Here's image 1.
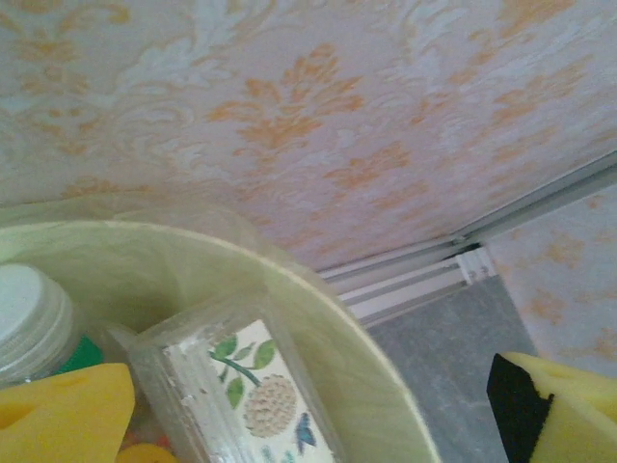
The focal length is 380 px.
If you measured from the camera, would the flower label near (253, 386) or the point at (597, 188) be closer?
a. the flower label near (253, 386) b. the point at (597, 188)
a
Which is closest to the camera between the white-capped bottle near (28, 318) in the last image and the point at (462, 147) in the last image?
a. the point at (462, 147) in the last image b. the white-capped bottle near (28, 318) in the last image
b
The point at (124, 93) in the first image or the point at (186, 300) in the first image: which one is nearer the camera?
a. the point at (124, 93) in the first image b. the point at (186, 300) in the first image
a
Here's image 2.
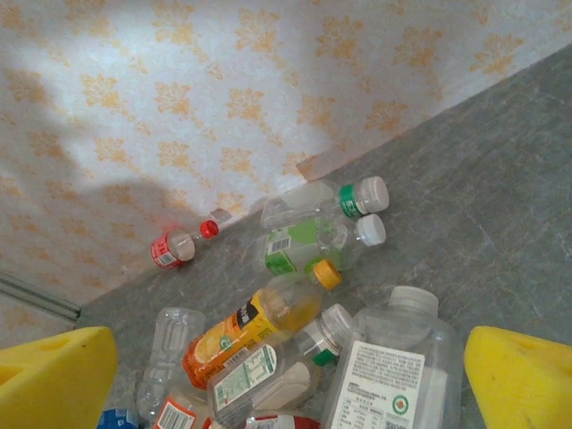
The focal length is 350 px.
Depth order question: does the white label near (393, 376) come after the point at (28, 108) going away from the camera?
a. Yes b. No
b
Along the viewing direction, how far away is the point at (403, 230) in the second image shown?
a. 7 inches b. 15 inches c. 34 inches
b
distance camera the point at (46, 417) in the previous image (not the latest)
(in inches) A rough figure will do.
3 inches
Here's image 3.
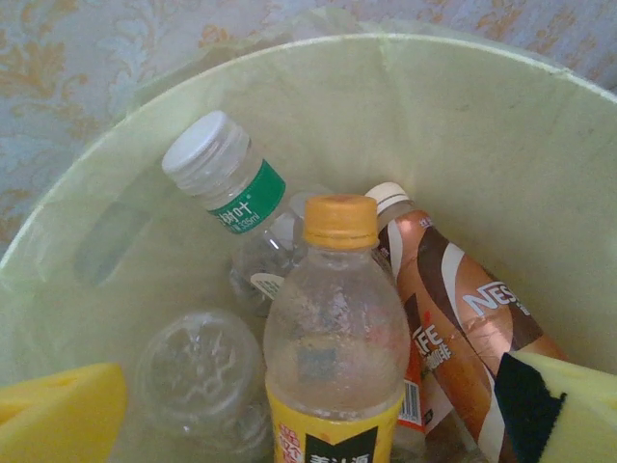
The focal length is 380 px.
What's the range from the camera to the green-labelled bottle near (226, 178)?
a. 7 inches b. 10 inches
a
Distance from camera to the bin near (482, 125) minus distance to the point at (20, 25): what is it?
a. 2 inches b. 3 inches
a
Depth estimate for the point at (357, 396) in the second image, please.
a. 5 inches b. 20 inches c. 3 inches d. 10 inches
d
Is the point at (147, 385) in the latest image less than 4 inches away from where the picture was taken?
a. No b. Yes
a
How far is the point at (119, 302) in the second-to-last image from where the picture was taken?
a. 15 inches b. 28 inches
b
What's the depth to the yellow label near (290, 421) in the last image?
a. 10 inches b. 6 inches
b
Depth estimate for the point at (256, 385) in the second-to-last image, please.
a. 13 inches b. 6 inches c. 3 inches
a
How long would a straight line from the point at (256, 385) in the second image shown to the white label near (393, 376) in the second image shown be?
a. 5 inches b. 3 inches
a
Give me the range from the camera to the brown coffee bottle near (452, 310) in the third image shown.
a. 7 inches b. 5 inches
a
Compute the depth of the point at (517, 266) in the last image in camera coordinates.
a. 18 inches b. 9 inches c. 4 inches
b
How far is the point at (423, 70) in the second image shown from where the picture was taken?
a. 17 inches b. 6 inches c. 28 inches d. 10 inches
a
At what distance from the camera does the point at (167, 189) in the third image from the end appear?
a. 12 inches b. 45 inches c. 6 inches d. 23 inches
c
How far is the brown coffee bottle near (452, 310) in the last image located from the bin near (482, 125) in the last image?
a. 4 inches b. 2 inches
a
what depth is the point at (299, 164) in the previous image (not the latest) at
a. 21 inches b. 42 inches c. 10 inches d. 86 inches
a
